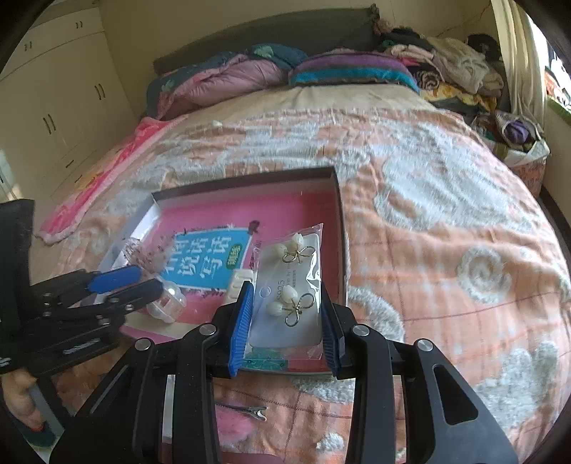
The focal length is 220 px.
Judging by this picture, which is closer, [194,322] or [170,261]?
[194,322]

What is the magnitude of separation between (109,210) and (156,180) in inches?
6.34

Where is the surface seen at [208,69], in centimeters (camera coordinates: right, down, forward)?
(-42.5, -92.5, 92.4)

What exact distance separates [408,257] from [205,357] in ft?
0.616

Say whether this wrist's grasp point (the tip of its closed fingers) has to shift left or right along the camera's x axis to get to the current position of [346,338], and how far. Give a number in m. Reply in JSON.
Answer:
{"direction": "right", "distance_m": 0.022}

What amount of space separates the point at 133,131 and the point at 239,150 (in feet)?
8.902

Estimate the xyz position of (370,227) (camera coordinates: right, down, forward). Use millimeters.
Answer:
(92, -6, 219)

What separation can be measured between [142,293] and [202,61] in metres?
1.481

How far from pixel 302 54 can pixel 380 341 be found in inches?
55.75

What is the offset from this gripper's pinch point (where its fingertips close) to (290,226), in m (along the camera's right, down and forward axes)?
(0.006, -0.045, 0.116)

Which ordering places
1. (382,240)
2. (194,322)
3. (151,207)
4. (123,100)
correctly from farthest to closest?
(123,100), (151,207), (382,240), (194,322)

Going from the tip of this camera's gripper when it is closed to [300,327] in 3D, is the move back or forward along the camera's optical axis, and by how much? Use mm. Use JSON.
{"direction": "back", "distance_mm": 29}

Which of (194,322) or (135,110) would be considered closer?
(194,322)

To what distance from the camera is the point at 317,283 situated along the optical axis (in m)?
0.111

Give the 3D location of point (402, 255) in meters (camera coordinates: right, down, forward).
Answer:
(0.112, 0.020, 0.186)

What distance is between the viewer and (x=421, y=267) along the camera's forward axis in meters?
0.171

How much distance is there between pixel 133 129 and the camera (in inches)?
82.02

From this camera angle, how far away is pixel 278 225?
0.252m

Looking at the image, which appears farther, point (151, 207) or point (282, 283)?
point (151, 207)

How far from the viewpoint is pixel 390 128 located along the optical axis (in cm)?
39.7

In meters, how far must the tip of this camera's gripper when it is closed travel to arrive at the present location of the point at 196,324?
0.108

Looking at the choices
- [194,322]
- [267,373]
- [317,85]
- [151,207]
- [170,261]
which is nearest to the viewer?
[267,373]

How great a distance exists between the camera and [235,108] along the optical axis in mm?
815

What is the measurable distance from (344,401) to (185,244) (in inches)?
9.63

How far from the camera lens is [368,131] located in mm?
397

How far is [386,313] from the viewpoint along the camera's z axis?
6.07 inches

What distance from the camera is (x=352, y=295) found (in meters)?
0.174
